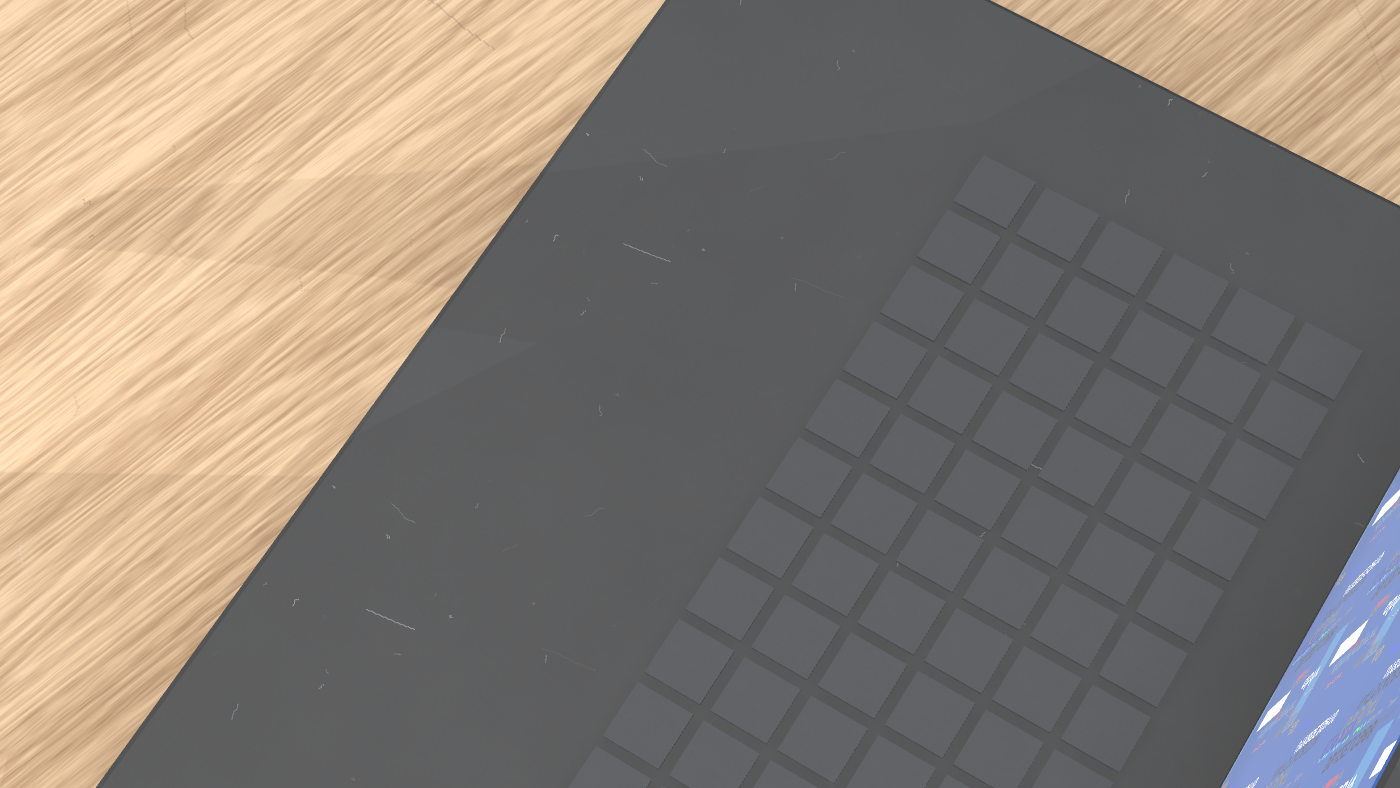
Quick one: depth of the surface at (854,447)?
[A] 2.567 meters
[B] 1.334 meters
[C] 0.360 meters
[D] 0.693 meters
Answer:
D
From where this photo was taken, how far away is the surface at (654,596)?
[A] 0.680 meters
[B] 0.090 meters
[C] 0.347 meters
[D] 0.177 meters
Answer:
A
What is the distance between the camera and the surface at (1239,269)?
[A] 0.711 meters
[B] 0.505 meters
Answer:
A
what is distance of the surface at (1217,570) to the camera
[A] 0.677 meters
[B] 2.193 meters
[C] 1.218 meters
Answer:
A
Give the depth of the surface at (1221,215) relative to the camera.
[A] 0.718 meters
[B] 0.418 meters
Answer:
A
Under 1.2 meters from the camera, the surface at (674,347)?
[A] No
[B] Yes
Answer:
B
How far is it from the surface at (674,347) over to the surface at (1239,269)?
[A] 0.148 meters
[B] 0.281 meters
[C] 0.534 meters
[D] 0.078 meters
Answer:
A
